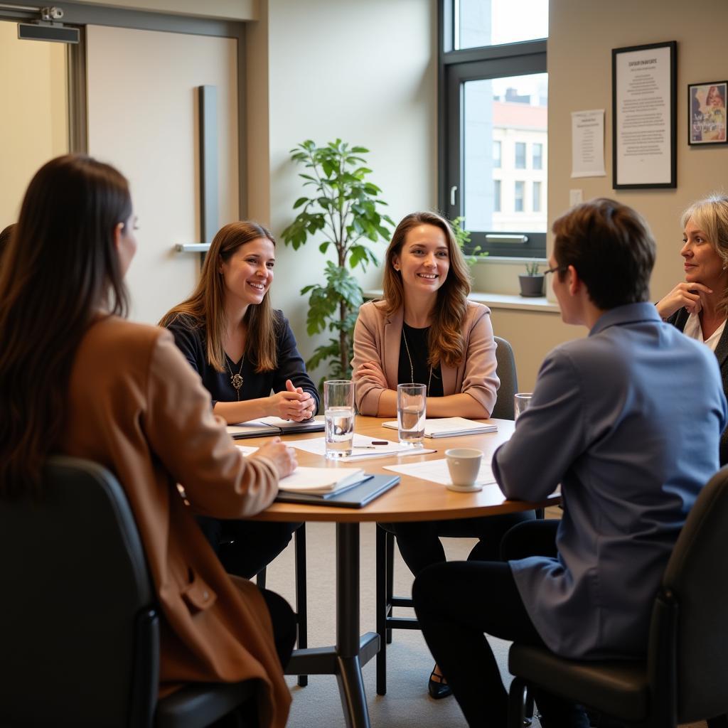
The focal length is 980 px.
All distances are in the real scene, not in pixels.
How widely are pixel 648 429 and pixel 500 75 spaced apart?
12.7 feet

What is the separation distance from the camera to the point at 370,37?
5.09m

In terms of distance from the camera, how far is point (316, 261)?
5.00 metres

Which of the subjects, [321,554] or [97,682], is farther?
[321,554]

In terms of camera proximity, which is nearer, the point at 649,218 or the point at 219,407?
the point at 219,407

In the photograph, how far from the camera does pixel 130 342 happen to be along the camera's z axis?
5.01 ft

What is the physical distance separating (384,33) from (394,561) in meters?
2.77

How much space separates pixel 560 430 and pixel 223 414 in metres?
1.13

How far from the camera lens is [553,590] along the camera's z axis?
5.82 feet

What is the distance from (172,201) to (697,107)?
235cm

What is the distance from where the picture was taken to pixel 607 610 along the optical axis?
5.56ft

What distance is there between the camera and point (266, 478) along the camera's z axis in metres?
1.81

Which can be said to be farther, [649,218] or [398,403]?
[649,218]

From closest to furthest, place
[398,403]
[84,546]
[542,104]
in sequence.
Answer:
[84,546] < [398,403] < [542,104]

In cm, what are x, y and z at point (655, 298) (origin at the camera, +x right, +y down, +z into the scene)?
(124, -28, 416)

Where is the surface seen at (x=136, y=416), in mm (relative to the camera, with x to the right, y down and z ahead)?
(-352, 82, 1519)

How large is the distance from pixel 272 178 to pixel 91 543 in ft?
11.4

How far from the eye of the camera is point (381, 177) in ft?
17.1

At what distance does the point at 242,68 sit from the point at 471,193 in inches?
57.1

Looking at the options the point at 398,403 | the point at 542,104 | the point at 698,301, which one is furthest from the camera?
the point at 542,104

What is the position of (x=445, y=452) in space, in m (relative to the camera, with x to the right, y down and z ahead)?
(0.19, 0.20, 2.27)

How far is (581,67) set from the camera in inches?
173

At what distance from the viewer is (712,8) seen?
390 centimetres
